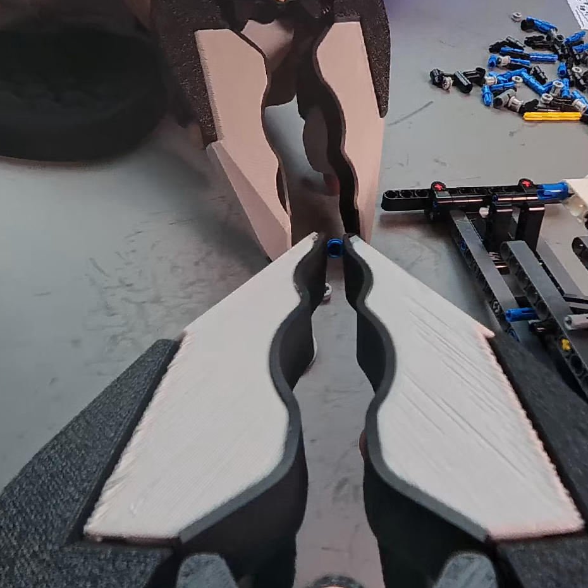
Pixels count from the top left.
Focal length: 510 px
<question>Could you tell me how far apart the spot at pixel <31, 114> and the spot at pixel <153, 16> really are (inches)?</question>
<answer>4.2</answer>
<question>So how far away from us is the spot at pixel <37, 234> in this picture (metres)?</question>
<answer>0.240</answer>
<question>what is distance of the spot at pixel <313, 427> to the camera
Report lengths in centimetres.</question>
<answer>18.8</answer>
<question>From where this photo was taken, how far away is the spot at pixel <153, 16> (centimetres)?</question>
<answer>19.1</answer>
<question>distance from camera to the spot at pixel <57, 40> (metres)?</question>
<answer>0.306</answer>
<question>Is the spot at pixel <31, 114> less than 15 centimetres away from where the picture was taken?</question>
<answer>No</answer>
